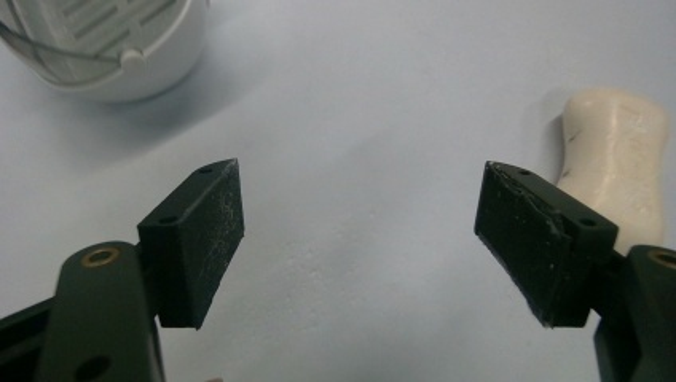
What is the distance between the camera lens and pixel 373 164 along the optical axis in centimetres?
18.8

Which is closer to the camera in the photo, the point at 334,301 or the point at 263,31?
the point at 334,301

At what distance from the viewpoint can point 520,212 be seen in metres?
0.087

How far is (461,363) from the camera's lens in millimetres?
157

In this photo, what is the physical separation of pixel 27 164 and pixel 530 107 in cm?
27.8

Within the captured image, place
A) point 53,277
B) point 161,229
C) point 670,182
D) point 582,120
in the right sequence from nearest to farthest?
1. point 161,229
2. point 53,277
3. point 582,120
4. point 670,182

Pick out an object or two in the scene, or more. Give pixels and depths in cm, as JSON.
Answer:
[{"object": "cream soap bar", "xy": [617, 163], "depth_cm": 16.3}]

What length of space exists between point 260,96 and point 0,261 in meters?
0.145

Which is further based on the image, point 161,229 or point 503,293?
point 503,293

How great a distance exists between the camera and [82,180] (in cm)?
17.3

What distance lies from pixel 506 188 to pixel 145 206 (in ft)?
0.528

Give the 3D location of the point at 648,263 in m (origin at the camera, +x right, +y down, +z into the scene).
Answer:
(0.059, 0.014, 0.066)

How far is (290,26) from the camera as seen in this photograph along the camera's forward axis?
21.4cm

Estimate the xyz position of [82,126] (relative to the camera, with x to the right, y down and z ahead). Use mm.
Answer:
(-136, -35, 182)

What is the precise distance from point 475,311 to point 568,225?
106mm

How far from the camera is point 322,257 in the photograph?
0.169m

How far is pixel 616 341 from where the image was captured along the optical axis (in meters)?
0.066

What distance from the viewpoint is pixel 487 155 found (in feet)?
0.640
